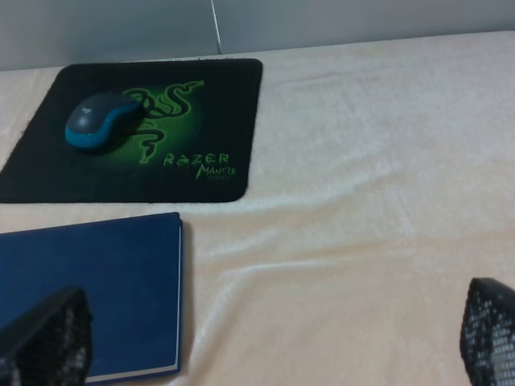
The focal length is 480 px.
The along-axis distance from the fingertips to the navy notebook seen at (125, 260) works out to 11.0 in.
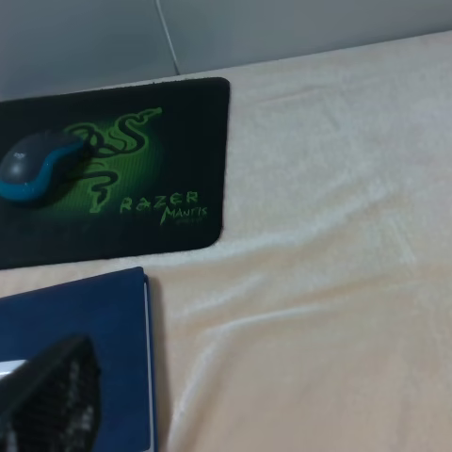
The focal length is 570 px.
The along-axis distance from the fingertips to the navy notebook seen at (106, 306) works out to 11.1 in.
